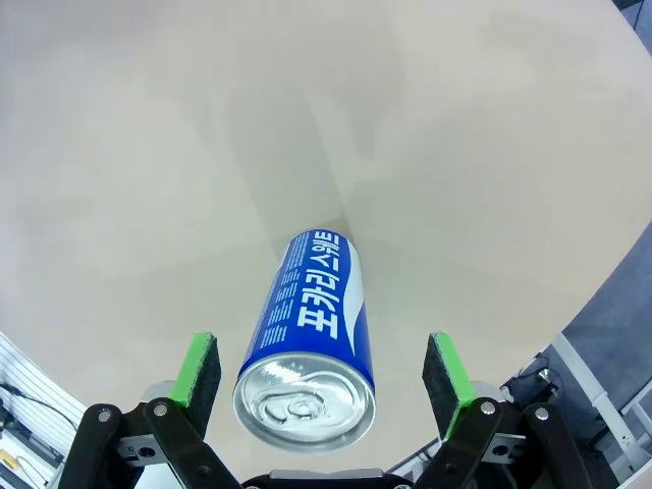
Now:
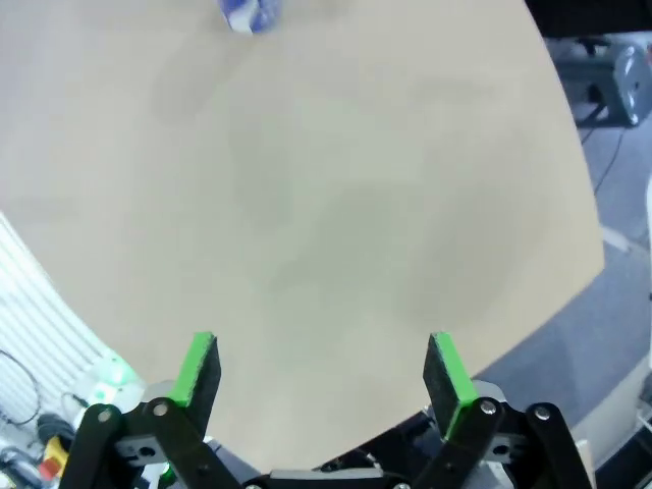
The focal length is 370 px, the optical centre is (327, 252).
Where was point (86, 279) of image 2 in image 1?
[15, 322]
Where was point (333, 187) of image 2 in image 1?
[157, 143]
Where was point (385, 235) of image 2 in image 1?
[256, 182]
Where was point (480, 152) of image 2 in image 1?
out of view
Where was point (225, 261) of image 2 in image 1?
[94, 274]
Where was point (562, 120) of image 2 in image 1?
out of view
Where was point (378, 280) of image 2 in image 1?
[278, 252]
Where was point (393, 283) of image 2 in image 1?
hidden
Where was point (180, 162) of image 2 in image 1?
[23, 183]
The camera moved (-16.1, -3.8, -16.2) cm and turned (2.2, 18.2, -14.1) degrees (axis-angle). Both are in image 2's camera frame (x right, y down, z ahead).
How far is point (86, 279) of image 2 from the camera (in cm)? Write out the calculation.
Match in image 1: (15, 322)
Lens distortion: too large to triangulate
Depth: about 32.7 cm
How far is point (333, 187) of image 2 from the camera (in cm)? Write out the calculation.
Match in image 1: (157, 143)
Lens distortion: too large to triangulate
Depth: about 34.1 cm
